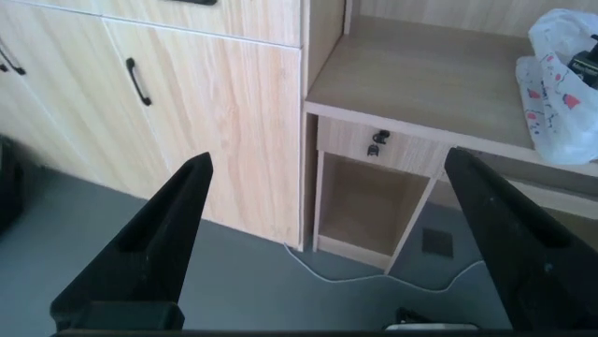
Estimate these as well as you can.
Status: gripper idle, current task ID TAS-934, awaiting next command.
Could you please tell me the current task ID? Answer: The current task ID is TAS-934.
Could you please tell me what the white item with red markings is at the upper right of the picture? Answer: A plastic bag
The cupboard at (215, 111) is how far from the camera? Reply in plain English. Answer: The camera is separated from the cupboard at (215, 111) by 26.5 inches.
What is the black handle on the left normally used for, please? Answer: It is normally used for pulling a door open or pushing it closed.
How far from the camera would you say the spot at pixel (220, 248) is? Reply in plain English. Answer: The spot at pixel (220, 248) sits 41.7 inches from the camera.
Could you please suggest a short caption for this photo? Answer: Pale wooden furniture on a grey floor
